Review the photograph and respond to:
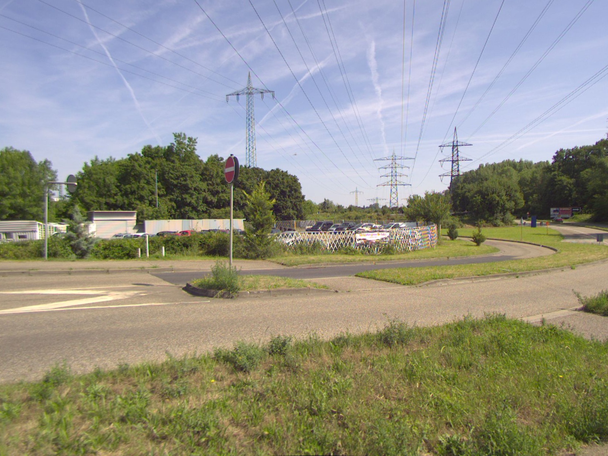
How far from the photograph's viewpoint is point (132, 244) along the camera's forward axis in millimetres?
19750

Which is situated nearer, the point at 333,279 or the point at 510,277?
the point at 333,279

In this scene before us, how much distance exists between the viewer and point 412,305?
726cm

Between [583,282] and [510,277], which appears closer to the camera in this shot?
[583,282]

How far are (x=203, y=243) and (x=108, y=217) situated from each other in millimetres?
37728

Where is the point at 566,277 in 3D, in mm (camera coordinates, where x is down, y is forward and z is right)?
(1705, 13128, 9460)

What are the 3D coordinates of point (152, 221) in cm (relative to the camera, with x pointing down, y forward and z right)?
(-84, 5313, -2114)

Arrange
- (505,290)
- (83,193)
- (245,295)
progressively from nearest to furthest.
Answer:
(245,295) → (505,290) → (83,193)

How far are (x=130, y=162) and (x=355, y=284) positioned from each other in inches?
2901

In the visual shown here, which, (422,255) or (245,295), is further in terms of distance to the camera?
(422,255)

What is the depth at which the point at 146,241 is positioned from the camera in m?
19.6

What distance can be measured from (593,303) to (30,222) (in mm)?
45349

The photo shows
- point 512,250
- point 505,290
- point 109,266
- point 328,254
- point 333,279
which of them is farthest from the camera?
point 512,250

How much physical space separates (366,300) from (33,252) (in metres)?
13.5

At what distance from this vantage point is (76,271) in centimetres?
1180

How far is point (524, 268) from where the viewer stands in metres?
14.7

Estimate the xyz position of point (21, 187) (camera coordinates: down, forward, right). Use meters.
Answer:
(-4.39, 43.13, -31.60)

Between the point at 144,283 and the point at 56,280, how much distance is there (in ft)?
7.47

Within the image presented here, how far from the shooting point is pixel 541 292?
31.3 feet

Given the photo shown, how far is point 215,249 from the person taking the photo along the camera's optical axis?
66.9 feet

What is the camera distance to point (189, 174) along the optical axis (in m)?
78.7

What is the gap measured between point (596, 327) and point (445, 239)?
33442 mm

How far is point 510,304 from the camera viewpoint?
7.72m
